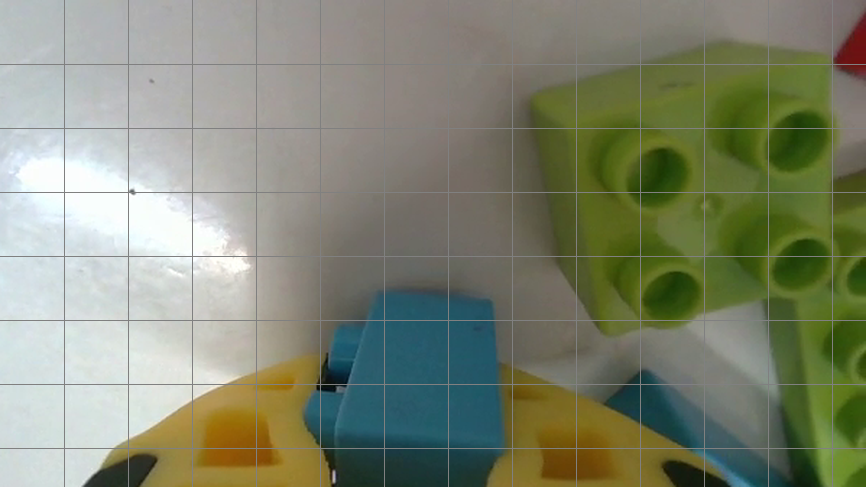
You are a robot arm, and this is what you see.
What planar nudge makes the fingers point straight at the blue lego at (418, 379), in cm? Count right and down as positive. [0.1, -1.9]
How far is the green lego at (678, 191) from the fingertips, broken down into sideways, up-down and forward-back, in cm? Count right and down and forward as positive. [3.4, -4.0, -0.5]
